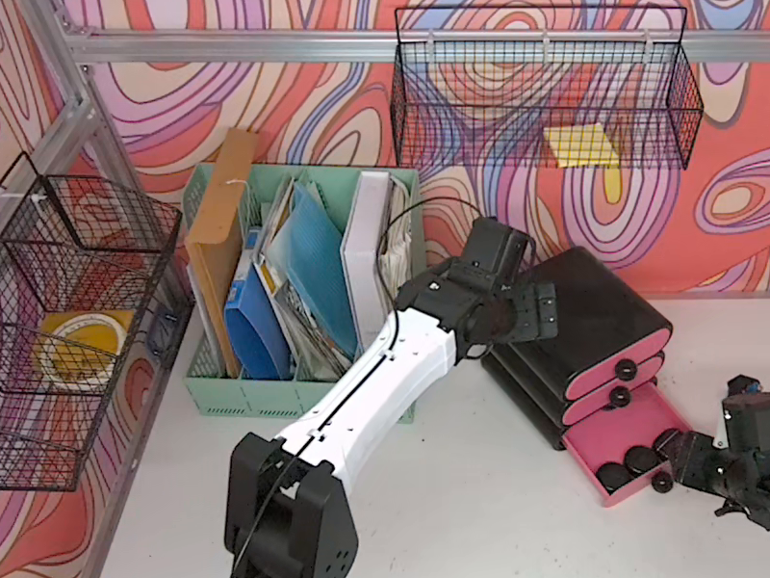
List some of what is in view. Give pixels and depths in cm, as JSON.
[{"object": "pink top drawer", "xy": [626, 367], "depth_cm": 92.9}, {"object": "yellow sticky note pad", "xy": [584, 144], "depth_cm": 93.0}, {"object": "brown cardboard folder", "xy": [216, 251], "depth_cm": 82.3}, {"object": "yellow tape roll", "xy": [78, 349], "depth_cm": 71.1}]
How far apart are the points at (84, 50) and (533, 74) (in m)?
0.58
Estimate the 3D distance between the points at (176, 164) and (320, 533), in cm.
76.2
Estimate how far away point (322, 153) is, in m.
1.06
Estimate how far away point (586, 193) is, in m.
1.12
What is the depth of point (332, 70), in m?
0.96
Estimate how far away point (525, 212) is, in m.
1.14
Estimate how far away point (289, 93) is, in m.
0.98
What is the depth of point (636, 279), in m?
1.22
